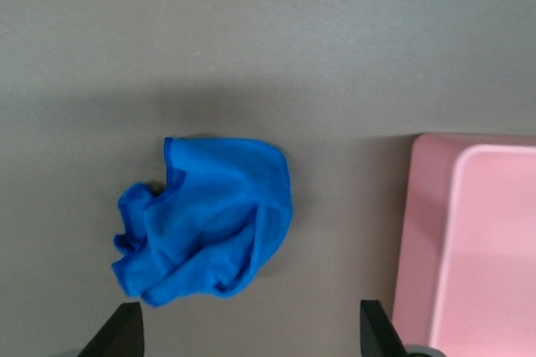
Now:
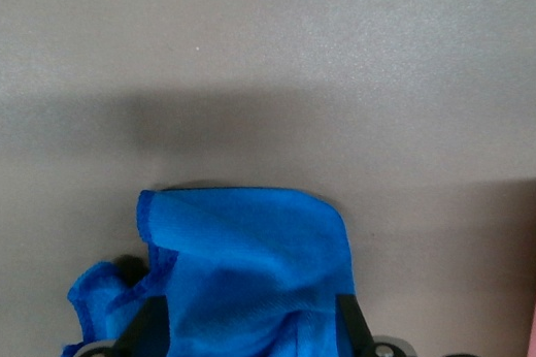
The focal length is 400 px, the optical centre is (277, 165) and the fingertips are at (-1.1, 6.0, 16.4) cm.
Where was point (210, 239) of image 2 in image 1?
[205, 164]
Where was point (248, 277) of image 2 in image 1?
[227, 185]
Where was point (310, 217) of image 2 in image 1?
[265, 155]
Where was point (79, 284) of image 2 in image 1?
[126, 194]
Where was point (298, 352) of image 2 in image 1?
[255, 228]
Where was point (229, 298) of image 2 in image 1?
[216, 199]
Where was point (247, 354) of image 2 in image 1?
[226, 233]
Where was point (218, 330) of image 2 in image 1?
[209, 216]
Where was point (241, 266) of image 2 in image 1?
[223, 179]
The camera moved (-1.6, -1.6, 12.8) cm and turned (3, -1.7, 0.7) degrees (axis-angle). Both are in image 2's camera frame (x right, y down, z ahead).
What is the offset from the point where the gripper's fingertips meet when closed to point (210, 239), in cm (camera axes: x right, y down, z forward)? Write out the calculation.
Same point in image 1: (205, 164)
Lens distortion: small
With the camera's turn undone = (205, 164) rotated by (-3, 1.7, -0.7) degrees = (217, 186)
Disparity in y = 186 − 239 = -53 px
Pixels from centre = 186 − 165 = 21 px
Depth = (focal length × move down − pixels from centre × move ahead) / disparity = (400 × (-1.6) − 21 × 12.8) / (-53) = (-640 − 268.8) / (-53) = -908.8 / (-53) = 17.1 cm
Right of the camera = (x − centre x) × depth / focal length = (210 − 277) × 17.1 / 400 = -2.9 cm
Down from the camera = (y − centre y) × depth / focal length = (239 − 165) × 17.1 / 400 = 3.2 cm
Offset = (right, down, depth) − fingertips = (-2.9, 3.2, 17.1) − (-1.1, 6.0, 16.4) = (-1.8, -2.8, 0.7) cm
Would the fingertips close on that exact spot? no
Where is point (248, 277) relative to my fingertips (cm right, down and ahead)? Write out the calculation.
Same point in image 1: (227, 185)
Lens distortion: small
With the camera's turn undone = (227, 185) rotated by (-3, 1.7, -0.7) degrees = (239, 207)
Disparity in y = 207 − 277 = -70 px
Pixels from centre = 207 − 165 = 42 px
Depth = (focal length × move down − pixels from centre × move ahead) / disparity = (400 × (-1.6) − 42 × 12.8) / (-70) = (-640 − 537.6) / (-70) = -1177.6 / (-70) = 16.8 cm
Right of the camera = (x − centre x) × depth / focal length = (248 − 277) × 16.8 / 400 = -1.2 cm
Down from the camera = (y − centre y) × depth / focal length = (277 − 165) × 16.8 / 400 = 4.7 cm
Offset = (right, down, depth) − fingertips = (-1.2, 4.7, 16.8) − (-1.1, 6.0, 16.4) = (-0.1, -1.3, 0.4) cm
Would the fingertips close on that exact spot? maybe
